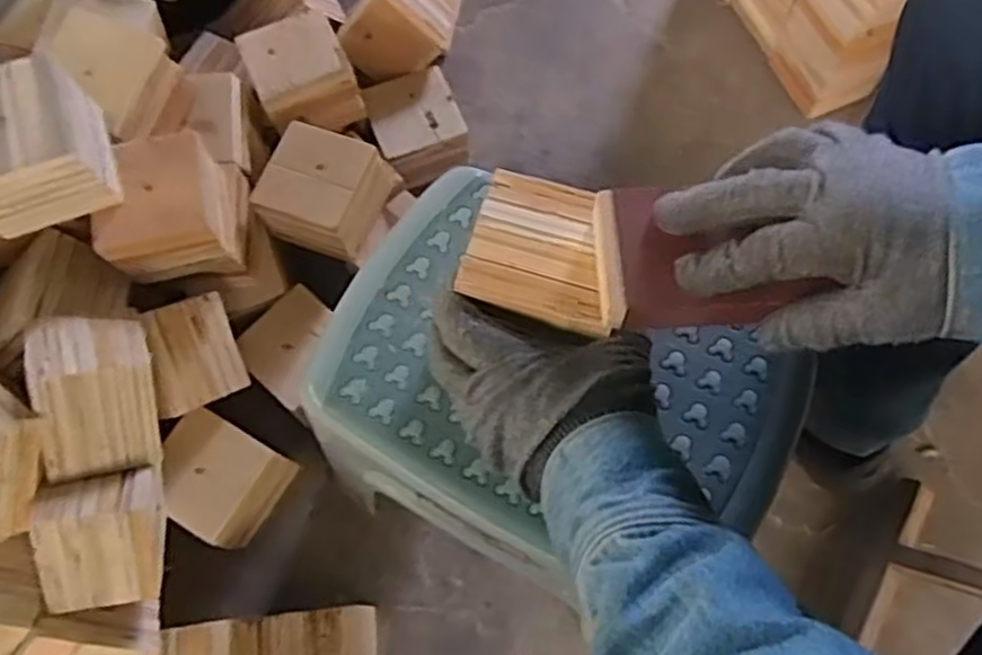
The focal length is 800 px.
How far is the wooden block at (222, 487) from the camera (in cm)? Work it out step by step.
Edges: (163, 443), (273, 510)
Actual span ≈ 12.1 cm
Span in pixels = √((273 − 163)² + (510 − 443)²) = 129 px
Depth = focal length × actual span / span in pixels = 800 × 12.1 / 129 = 75.0 cm
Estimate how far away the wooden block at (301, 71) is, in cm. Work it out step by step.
Edges: (292, 15), (339, 132)
Actual span ≈ 13.1 cm
Span in pixels = √((339 − 292)² + (132 − 15)²) = 126 px
Depth = focal length × actual span / span in pixels = 800 × 13.1 / 126 = 83.2 cm
